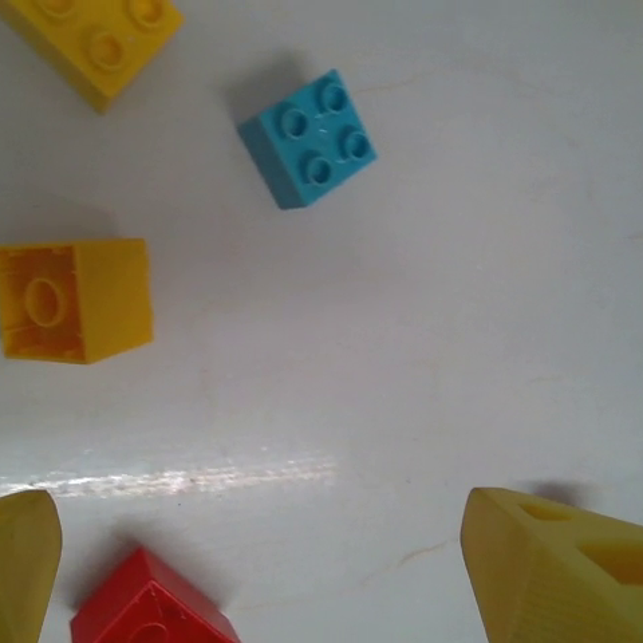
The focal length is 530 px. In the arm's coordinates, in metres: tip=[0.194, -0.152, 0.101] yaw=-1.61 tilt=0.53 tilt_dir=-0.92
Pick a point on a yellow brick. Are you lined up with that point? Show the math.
Yellow brick: pixel (99, 43)
Spot straight below the gripper: (148, 399)
Offset right in the picture ≈ -0.014 m
Offset up in the picture ≈ 0.102 m
Picture right, in the arm's axes = (cos(yaw), sin(yaw)) = (cos(-1.61), sin(-1.61)) = (-0.039, -0.999)
Picture up, in the arm's axes = (-sin(yaw), cos(yaw)) = (0.999, -0.039)
Move = offset right × picture right + offset up × picture up = -0.014 × (-0.039, -0.999) + 0.102 × (0.999, -0.039) = (0.102, 0.010) m
Goal = tip + move = (0.194, -0.152) + (0.102, 0.010) = (0.296, -0.142) m
Distance to move = √(0.102² + 0.010²) = 0.102 m
Lined up (within 0.02 m)? 0.102 ≥ 0.02, so no
